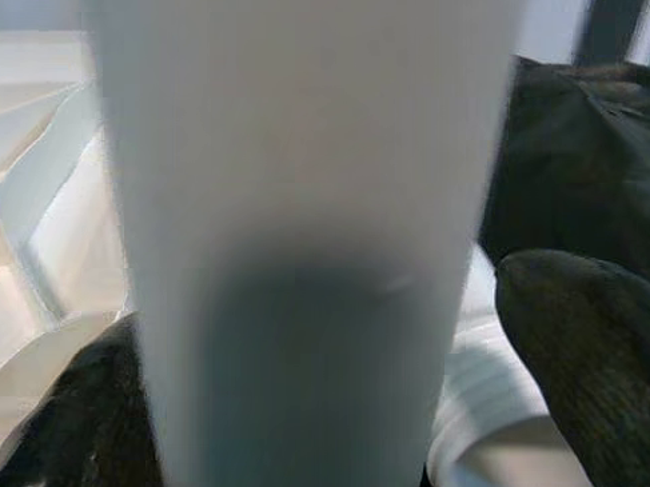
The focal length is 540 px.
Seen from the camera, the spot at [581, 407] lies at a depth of 7.2 centimetres.
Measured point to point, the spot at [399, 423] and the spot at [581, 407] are 2.5 centimetres apart.
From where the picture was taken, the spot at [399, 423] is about 6.5 centimetres away.
